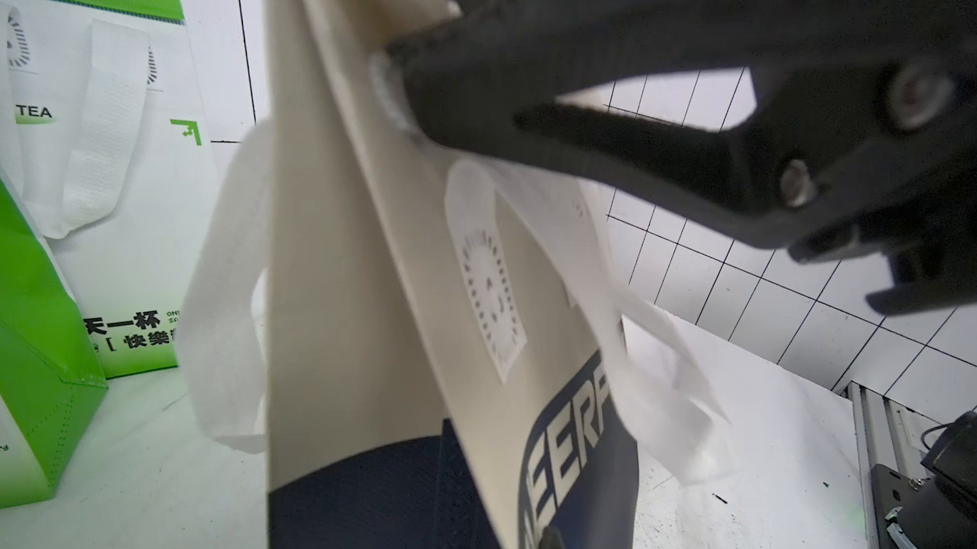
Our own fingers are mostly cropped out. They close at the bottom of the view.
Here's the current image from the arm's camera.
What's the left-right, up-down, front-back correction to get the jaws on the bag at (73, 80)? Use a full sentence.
Using the gripper's own axes, the move from the fingertips to the bag at (73, 80) is 27.0 cm to the left, 10.6 cm up and 20.7 cm forward.
